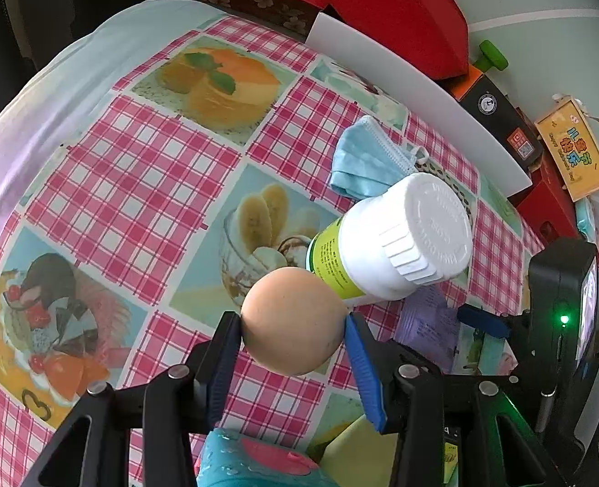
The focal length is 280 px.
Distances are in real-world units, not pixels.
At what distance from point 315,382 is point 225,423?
67mm

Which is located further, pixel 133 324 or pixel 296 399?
pixel 296 399

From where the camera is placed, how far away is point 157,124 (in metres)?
0.180

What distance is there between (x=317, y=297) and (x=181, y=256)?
0.097 m

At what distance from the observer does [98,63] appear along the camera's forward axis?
17.3 cm

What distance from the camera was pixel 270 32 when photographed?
0.840 ft

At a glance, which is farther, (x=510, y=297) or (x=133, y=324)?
(x=510, y=297)

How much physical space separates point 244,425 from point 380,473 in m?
0.123

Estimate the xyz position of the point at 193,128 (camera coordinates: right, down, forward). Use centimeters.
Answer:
(-8.1, -8.9, 19.0)

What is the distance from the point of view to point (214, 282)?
0.171 m

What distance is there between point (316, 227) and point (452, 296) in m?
0.152

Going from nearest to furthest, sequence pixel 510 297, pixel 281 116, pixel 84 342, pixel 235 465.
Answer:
pixel 235 465 < pixel 84 342 < pixel 281 116 < pixel 510 297

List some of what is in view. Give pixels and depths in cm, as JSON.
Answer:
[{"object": "tan ball", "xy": [294, 320], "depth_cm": 11.3}, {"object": "white-capped bottle", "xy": [401, 240], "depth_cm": 10.7}, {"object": "tablecloth", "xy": [128, 171], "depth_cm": 16.5}, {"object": "blue mask", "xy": [367, 162], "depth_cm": 21.5}, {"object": "teal box", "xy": [264, 486], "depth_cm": 7.6}]

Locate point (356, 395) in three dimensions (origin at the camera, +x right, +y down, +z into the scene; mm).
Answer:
(43, 110, 179)

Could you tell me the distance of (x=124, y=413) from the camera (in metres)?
0.061

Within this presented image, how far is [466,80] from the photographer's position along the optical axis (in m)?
0.275

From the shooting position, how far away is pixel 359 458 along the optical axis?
162 millimetres

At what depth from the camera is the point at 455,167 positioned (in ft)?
0.949
